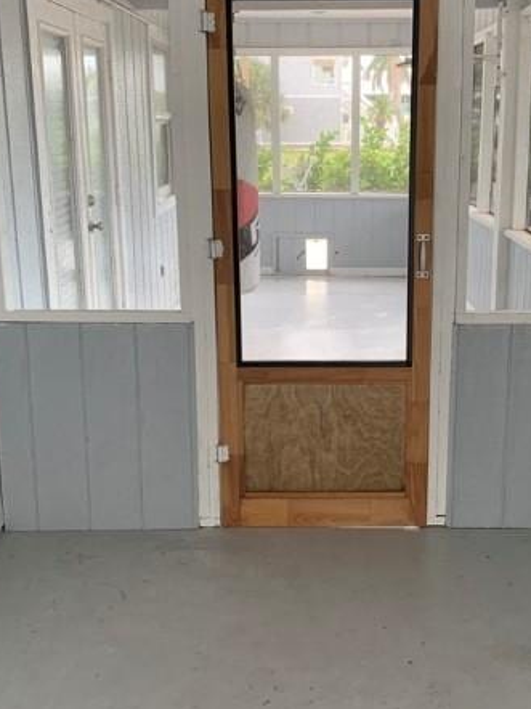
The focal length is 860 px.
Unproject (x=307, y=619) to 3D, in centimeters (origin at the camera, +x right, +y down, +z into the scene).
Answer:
(14, 85, 275)

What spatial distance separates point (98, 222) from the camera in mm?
4775

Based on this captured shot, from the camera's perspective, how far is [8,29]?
3.36m

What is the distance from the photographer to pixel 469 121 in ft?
9.76

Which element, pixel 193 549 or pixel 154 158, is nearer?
pixel 193 549

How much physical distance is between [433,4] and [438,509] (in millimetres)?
1860

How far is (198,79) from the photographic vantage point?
118 inches

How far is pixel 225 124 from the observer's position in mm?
3043

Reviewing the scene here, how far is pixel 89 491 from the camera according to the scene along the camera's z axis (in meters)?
3.39

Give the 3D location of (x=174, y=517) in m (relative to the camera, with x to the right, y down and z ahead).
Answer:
(-0.35, 0.63, 3.39)

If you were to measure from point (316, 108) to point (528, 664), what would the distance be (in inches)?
78.8

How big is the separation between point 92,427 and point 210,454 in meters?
0.46

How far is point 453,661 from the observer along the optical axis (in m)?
2.50

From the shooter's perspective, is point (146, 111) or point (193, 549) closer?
point (193, 549)

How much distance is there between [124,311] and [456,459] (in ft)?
4.49

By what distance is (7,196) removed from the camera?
10.8ft

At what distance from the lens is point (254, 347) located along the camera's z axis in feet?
10.7

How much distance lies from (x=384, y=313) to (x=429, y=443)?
53 centimetres

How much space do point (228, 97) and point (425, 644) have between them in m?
1.93

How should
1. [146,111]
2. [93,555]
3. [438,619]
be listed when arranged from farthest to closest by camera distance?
[146,111] > [93,555] > [438,619]

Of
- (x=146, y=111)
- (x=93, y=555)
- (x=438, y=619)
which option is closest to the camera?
(x=438, y=619)

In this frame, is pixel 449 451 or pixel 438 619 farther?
pixel 449 451

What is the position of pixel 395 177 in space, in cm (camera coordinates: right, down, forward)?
(47, -64, 308)
